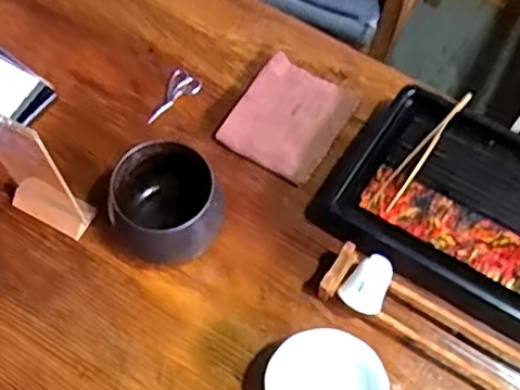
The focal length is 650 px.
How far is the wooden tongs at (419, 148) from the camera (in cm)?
74.9
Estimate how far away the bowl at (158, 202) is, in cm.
76.7
